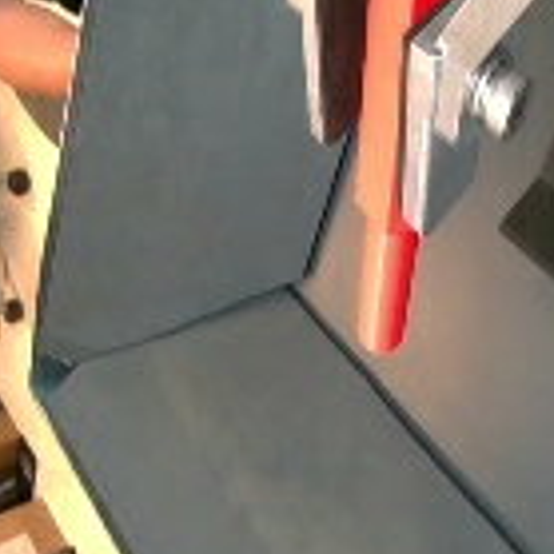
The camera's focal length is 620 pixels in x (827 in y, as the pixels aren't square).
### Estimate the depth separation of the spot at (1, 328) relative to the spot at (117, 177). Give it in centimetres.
202.8 cm

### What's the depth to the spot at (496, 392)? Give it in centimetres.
42.3 cm

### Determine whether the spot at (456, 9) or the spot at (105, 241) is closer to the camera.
The spot at (456, 9)

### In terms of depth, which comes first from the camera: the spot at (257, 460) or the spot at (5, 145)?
The spot at (257, 460)

